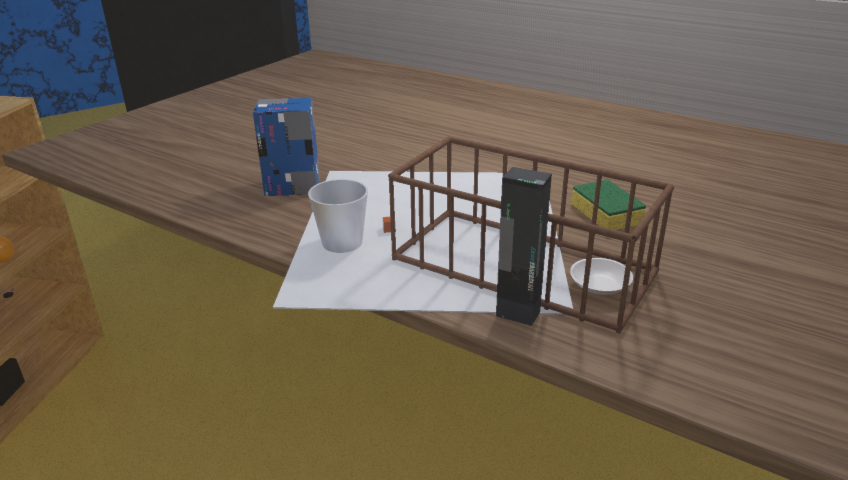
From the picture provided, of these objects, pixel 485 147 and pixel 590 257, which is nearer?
pixel 590 257

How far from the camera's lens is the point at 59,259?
1.940 metres

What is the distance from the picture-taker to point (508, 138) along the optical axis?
148.6 cm

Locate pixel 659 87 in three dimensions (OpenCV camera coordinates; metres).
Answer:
(0.534, -0.346, 1.598)

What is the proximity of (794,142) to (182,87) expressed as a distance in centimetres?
193.8

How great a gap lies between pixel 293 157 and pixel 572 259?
511 millimetres

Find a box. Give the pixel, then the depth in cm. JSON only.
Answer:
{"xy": [286, 145], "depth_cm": 121.6}

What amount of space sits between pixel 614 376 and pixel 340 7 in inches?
59.62

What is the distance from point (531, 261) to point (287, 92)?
109.9 cm

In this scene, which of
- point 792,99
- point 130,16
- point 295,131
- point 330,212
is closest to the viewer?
point 330,212

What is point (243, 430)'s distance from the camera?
1.733 metres

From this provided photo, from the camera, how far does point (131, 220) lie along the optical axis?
2.698m

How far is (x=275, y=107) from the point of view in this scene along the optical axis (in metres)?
1.202

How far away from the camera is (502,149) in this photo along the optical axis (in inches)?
41.96

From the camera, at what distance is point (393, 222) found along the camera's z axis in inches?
40.46

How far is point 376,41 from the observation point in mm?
1992

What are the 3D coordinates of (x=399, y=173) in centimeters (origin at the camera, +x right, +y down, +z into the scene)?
(-3.5, -9.5, 100.3)

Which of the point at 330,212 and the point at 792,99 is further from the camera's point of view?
the point at 792,99

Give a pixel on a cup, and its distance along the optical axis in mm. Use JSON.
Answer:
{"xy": [339, 218], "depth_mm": 1041}
